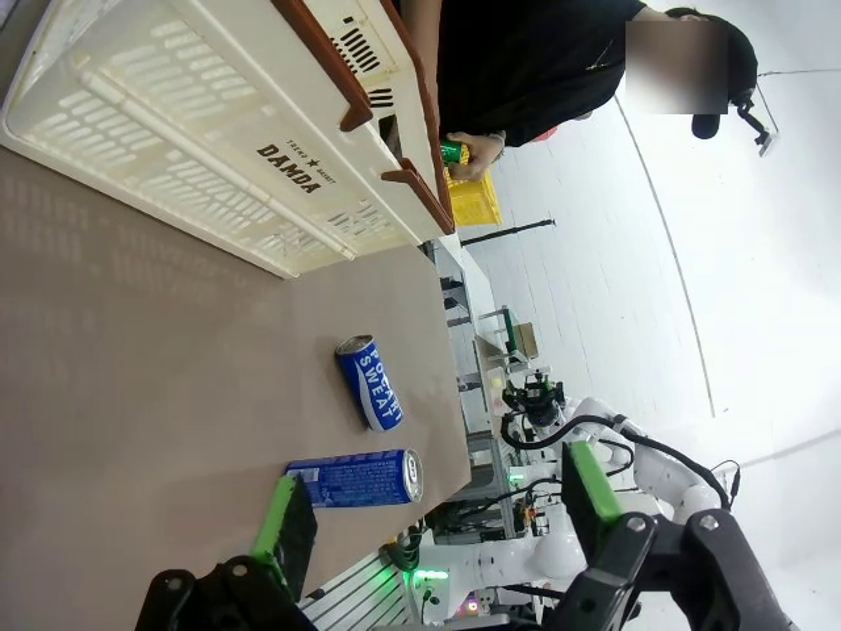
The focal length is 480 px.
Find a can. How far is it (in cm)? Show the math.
Pixel: (377, 479)
Endpoints: (352, 454), (357, 507)
Apparent span = sqrt((357 - 352)^2 + (507 - 454)^2) = 53 px
Actual span: about 5.0 cm
Depth = focal length * actual span / apparent span = 480 * 5.0 / 53 = 45.3 cm
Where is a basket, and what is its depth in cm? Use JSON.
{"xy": [224, 117], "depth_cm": 25.4}
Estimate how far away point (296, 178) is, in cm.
34.3
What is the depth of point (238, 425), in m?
0.404
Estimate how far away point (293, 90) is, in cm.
24.3
